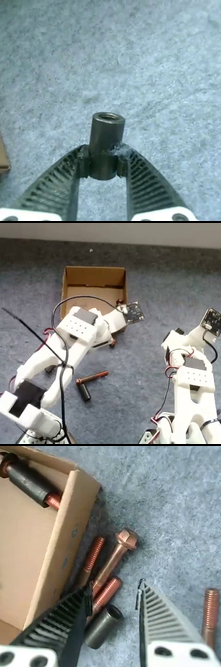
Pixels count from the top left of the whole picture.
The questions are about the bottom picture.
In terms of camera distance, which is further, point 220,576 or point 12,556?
point 12,556

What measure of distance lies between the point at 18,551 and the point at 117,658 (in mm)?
128

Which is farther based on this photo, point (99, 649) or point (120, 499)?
point (99, 649)

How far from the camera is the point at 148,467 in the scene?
0.149 metres

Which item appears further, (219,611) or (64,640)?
(219,611)

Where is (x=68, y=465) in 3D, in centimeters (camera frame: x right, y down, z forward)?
(-2.4, -5.1, 11.6)

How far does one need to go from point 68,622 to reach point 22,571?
108mm

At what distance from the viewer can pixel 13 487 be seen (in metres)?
0.172

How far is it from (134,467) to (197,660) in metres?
0.128

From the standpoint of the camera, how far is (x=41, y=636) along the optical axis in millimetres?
85

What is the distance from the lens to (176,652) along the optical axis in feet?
0.245

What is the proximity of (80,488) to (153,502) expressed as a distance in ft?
0.188

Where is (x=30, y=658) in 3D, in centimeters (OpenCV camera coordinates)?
(-2.7, 3.5, 7.1)

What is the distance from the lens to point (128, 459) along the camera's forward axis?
0.151m

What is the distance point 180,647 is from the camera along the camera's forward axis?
0.252 ft

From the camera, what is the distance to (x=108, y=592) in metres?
0.165

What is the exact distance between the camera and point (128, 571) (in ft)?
0.545
